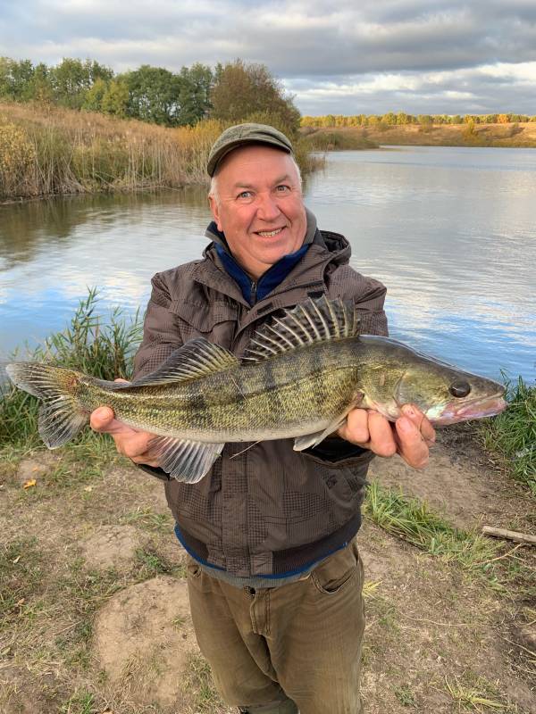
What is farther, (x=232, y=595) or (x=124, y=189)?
(x=124, y=189)

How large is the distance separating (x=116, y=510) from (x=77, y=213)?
1870 cm

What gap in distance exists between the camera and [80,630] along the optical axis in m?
3.98

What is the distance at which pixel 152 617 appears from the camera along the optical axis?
163 inches

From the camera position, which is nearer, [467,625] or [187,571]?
[187,571]

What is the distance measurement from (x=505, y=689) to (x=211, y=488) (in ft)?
8.06

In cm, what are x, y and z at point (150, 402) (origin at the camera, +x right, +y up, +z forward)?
(-63, -25, 293)

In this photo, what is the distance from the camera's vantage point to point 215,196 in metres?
3.29

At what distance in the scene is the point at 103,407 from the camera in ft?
9.63

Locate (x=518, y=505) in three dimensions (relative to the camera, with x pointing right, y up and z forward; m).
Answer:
(2.47, -1.46, 5.41)

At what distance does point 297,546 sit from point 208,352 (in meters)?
1.08

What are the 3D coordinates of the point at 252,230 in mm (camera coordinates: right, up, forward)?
(-88, 712, 3096)

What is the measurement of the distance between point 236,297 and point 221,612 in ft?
5.70

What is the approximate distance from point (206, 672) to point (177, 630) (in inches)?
15.7

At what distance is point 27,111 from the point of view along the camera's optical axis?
2936cm

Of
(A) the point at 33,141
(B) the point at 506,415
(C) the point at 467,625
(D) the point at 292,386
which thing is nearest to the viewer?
(D) the point at 292,386

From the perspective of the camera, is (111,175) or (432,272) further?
(111,175)

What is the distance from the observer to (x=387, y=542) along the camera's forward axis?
16.0ft

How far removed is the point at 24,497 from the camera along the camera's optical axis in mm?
5426

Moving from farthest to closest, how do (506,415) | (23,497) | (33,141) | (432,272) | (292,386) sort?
(33,141), (432,272), (506,415), (23,497), (292,386)

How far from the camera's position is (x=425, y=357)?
109 inches

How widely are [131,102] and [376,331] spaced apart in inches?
3085

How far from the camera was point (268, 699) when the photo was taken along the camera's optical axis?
10.9 ft
